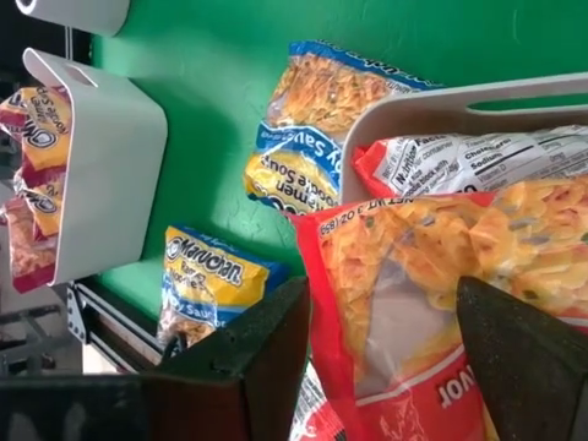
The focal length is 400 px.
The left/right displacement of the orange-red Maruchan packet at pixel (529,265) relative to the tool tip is 3.6cm to the right.
